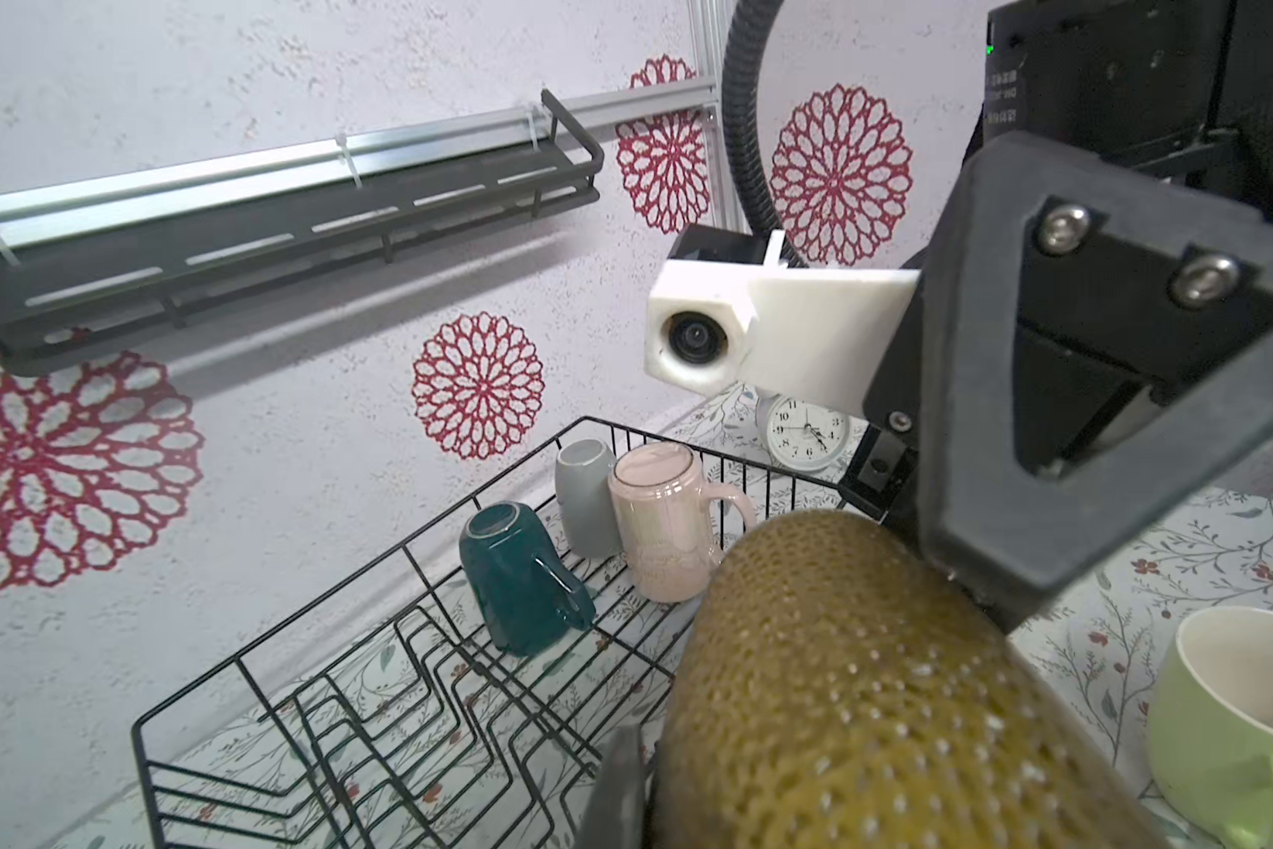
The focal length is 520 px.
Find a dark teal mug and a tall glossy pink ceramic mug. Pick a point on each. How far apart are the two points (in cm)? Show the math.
Dark teal mug: pixel (534, 601), depth ≈ 43.6 cm
Tall glossy pink ceramic mug: pixel (663, 491), depth ≈ 41.6 cm
Offset in the image plane ≈ 13.9 cm
Depth offset = 43.6 − 41.6 = 2.0 cm
Total distance = √(offset in the image plane² + depth offset²) = √(13.9² + 2.0²) = 14.0 cm
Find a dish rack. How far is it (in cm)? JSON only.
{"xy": [384, 798], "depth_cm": 39.9}
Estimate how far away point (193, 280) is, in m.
0.352
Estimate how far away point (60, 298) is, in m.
0.322
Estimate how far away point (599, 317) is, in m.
0.710
